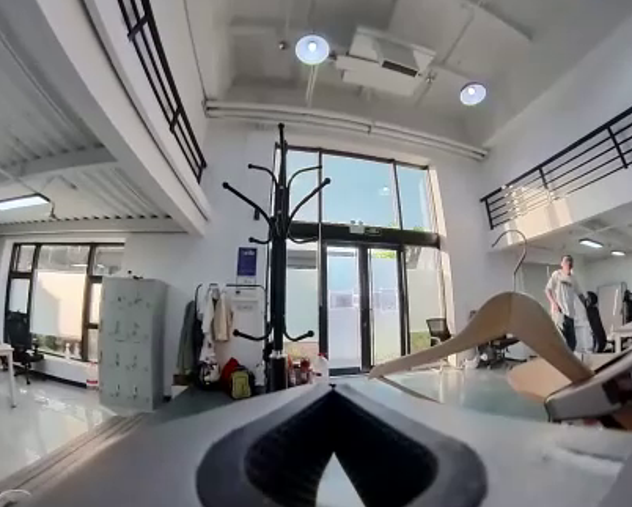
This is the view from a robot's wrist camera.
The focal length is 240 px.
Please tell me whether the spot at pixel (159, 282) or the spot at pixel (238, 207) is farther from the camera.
The spot at pixel (238, 207).
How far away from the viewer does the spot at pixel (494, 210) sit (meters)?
4.33 metres.
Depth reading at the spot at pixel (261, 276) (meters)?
3.51 metres.
